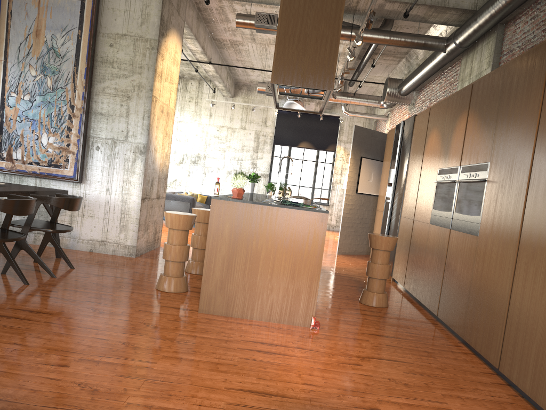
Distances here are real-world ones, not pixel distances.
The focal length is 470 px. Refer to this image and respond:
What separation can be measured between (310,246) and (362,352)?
1.20 meters

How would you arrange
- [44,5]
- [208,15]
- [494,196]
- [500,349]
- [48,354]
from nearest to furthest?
1. [48,354]
2. [500,349]
3. [494,196]
4. [44,5]
5. [208,15]

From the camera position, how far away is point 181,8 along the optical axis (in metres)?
8.59

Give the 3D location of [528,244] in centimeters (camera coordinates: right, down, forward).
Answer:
(216, 21, 399)

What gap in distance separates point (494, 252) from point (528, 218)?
25.9 inches

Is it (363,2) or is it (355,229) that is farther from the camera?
(355,229)

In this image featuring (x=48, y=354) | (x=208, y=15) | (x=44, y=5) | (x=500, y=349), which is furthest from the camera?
(x=208, y=15)

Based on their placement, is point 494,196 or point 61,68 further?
point 61,68

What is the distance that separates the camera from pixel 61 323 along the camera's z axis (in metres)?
4.22

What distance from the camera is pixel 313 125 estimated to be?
18485mm

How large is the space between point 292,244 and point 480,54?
5273mm

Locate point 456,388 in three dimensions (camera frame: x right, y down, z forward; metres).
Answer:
(1.50, 1.37, 3.87)

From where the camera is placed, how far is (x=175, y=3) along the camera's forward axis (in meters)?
8.15

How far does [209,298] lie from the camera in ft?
16.6

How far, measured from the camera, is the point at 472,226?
524 centimetres

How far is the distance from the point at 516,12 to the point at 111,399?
7.18 metres

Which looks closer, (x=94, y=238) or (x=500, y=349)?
(x=500, y=349)

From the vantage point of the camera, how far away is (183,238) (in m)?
5.83

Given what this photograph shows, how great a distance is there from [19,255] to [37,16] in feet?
12.5

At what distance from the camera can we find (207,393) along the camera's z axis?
10.5ft

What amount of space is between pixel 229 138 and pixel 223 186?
75.1 inches

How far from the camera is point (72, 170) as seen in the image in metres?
7.63

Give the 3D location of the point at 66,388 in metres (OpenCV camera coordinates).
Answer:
(-1.32, 1.08, 3.02)
